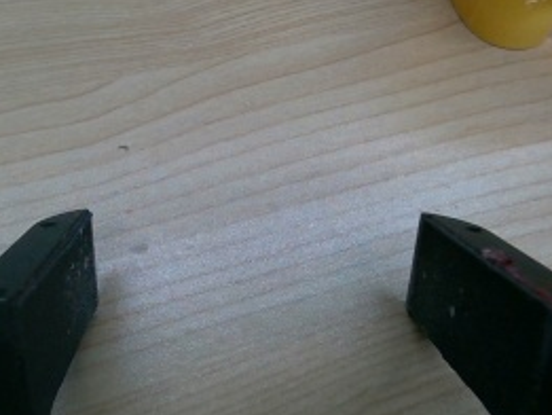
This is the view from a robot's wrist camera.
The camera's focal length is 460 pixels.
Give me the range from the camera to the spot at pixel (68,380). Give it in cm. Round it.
9 cm
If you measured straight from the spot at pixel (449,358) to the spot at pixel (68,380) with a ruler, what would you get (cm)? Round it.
7 cm
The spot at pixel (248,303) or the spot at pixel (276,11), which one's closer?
the spot at pixel (248,303)
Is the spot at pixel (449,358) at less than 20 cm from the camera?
yes
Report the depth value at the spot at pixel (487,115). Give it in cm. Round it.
14 cm
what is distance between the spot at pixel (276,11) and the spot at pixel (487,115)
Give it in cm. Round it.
7 cm
